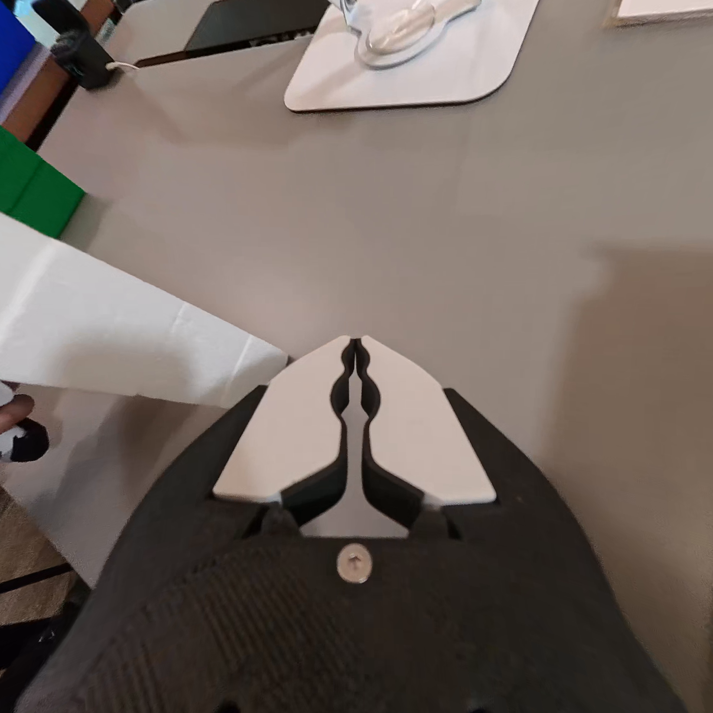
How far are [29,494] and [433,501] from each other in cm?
41.5

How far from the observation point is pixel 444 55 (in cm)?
26.1

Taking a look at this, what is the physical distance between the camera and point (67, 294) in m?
0.10

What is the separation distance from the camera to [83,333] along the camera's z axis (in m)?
0.11

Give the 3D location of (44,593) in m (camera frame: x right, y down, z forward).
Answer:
(-1.218, 0.924, 1.166)

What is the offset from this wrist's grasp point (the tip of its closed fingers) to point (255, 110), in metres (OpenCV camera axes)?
(-0.115, -0.273, 0.195)

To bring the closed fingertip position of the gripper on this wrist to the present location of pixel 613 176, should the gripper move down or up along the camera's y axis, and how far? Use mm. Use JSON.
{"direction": "up", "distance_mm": 106}

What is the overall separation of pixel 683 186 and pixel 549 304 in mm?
100

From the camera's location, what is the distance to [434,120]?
0.821 ft

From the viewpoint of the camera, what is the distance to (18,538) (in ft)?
4.24

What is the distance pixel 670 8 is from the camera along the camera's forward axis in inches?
8.01

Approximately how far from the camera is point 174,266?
312 mm

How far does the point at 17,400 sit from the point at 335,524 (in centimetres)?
26.9

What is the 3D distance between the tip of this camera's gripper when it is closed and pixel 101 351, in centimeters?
10.4

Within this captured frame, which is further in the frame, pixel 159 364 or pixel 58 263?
pixel 159 364

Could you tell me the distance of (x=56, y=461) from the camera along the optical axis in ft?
0.95

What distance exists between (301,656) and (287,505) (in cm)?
2.7

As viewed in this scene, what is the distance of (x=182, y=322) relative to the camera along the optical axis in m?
0.14

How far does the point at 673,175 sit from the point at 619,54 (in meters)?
0.11

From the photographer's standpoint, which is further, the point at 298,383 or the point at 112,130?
the point at 112,130

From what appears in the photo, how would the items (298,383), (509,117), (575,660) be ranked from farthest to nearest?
1. (509,117)
2. (298,383)
3. (575,660)

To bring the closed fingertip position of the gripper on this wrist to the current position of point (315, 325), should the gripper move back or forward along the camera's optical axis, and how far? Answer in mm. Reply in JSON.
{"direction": "forward", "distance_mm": 88}

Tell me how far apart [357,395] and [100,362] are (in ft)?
0.45

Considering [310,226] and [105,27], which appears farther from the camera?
[105,27]

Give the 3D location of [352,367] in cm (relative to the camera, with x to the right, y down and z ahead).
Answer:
(-0.2, 0.5, 12.4)

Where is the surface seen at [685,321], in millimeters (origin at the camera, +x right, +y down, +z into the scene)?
(172, -18, 156)

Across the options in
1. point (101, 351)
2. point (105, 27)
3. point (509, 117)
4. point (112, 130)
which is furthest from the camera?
point (105, 27)
